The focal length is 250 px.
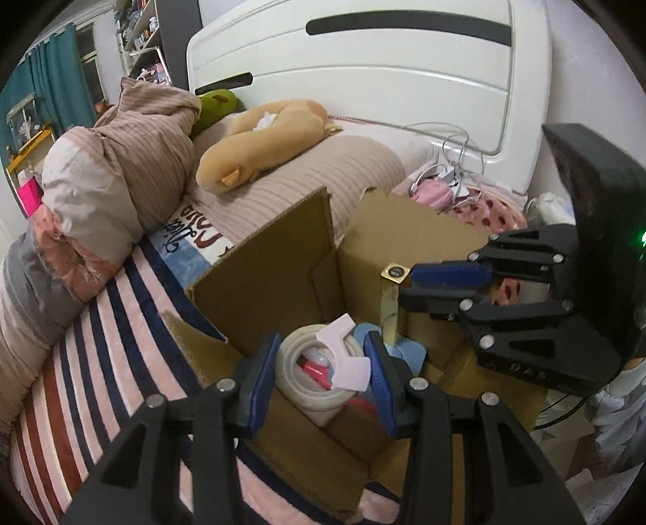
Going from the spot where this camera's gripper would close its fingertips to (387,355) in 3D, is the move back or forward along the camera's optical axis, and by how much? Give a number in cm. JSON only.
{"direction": "back", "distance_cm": 3.2}

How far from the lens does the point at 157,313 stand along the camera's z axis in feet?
1.153

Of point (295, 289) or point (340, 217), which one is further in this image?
point (340, 217)

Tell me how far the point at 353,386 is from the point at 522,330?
9.3cm

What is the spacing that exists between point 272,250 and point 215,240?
32.3 centimetres

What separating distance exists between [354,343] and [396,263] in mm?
103

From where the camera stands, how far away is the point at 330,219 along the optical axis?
20.8 cm

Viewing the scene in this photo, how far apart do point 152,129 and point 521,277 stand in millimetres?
636

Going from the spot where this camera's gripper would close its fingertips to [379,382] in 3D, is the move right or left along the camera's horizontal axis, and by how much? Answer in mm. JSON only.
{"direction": "right", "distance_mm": 22}

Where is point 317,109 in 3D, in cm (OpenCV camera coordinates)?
(-1.1, -38.6, 49.3)

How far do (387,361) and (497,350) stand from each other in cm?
5.5

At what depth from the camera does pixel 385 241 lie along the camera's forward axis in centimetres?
20.0

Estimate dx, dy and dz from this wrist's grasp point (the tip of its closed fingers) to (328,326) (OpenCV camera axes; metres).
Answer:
(0.003, -0.009, -0.015)

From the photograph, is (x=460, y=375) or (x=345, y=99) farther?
(x=345, y=99)

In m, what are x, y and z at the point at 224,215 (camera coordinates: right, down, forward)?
(-0.190, -0.112, 0.445)

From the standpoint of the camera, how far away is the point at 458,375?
0.139m

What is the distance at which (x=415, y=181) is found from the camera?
1.296 ft

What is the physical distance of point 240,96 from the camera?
748 mm

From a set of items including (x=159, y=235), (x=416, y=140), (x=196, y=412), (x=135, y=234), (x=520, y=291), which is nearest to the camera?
(x=196, y=412)

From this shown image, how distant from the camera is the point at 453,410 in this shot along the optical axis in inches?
2.60

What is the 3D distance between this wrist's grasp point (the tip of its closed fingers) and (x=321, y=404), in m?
0.041

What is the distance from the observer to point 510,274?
131 mm

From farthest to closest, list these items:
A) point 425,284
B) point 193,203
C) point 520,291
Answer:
point 193,203 > point 520,291 > point 425,284

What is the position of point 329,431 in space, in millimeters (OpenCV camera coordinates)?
(7, 164, 219)

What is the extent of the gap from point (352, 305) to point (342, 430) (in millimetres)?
141

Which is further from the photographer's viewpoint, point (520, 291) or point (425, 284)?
point (520, 291)

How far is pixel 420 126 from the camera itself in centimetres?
46.4
